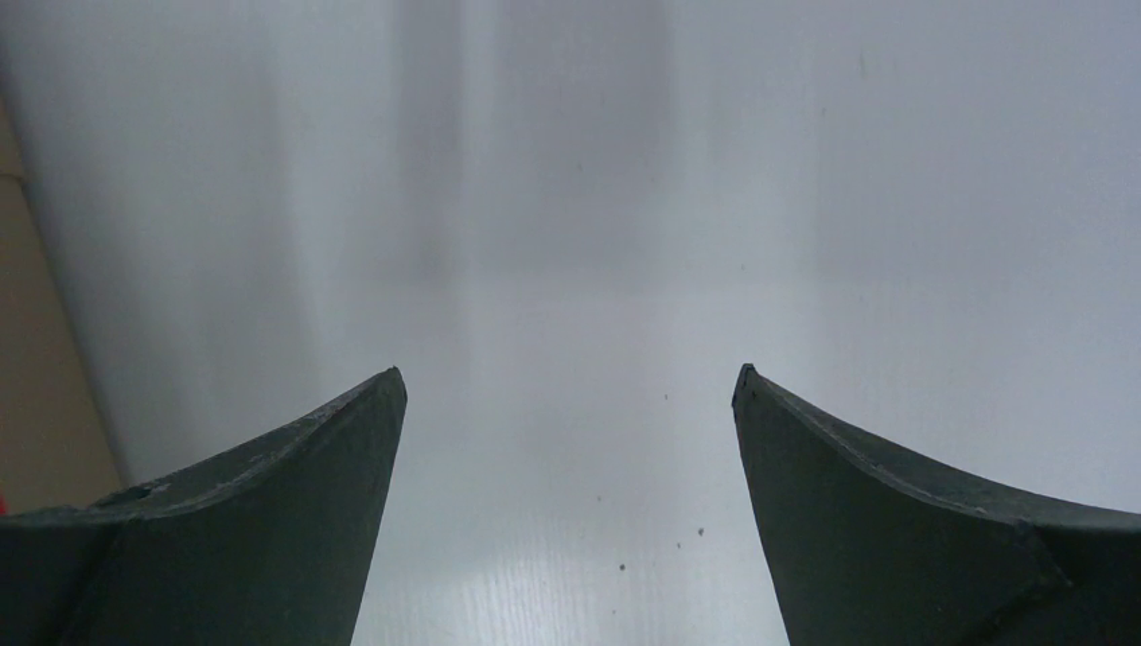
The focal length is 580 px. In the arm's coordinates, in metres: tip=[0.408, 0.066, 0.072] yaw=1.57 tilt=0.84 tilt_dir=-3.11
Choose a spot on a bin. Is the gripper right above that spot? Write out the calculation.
Bin: at (41, 390)
Spot straight below the gripper: (575, 362)
Error right in the picture ≈ -0.164 m
Error up in the picture ≈ -0.006 m
Picture right, in the arm's axes = (cos(yaw), sin(yaw)) = (cos(1.57), sin(1.57)) = (0.001, 1.000)
Picture up, in the arm's axes = (-sin(yaw), cos(yaw)) = (-1.000, 0.001)
Move = error right * picture right + error up * picture up = -0.164 * (0.001, 1.000) + (-0.006) * (-1.000, 0.001) = (0.006, -0.164) m
New position = tip + move = (0.408, 0.066) + (0.006, -0.164) = (0.414, -0.098) m
Length of the move = sqrt(0.006^2 + (-0.164)^2) = 0.164 m
Lined up (within 0.02 m)? 0.164 >= 0.02, so no
